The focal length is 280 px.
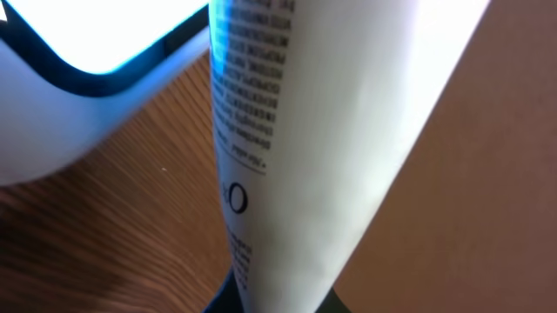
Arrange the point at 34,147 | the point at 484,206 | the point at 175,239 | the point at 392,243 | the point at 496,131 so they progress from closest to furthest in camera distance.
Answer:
the point at 34,147
the point at 175,239
the point at 496,131
the point at 484,206
the point at 392,243

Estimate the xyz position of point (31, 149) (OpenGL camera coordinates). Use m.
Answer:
(-0.060, 0.001, -0.068)

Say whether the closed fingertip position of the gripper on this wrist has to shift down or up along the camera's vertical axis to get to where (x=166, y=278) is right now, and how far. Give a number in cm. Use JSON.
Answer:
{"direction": "down", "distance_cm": 4.3}

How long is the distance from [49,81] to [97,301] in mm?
120

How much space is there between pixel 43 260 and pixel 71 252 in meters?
0.01

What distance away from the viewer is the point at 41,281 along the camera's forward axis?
11.7 centimetres

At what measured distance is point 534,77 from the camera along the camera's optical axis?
0.17 metres

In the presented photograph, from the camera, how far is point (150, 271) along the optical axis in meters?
0.17

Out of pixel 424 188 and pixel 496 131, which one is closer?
pixel 496 131

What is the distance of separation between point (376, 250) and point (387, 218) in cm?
8.3

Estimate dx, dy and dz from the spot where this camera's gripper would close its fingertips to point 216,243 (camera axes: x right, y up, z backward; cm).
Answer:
(-4.7, -3.5, -12.8)

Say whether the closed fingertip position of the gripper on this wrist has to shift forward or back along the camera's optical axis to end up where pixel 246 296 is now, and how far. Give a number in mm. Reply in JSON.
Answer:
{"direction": "back", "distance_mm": 36}

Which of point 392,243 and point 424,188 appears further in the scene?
point 392,243

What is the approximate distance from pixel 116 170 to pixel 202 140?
0.236 ft

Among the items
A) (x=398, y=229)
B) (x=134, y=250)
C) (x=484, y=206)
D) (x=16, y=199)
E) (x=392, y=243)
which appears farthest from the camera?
(x=392, y=243)

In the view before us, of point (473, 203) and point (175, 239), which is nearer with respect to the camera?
point (175, 239)

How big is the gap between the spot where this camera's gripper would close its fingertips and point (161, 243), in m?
0.11

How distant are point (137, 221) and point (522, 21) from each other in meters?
0.24

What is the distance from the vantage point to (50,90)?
65 millimetres

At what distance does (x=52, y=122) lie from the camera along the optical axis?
0.07 m

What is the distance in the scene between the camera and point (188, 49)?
9.2cm

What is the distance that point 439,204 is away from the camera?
29.1 cm

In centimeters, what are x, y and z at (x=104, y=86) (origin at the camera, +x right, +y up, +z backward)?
(-4.5, 1.8, -7.4)

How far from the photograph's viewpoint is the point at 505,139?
0.21m

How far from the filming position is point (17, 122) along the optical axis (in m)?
0.06

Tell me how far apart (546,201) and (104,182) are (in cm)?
34.3

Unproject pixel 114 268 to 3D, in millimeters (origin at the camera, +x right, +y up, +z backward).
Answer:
(-84, -59, -145)
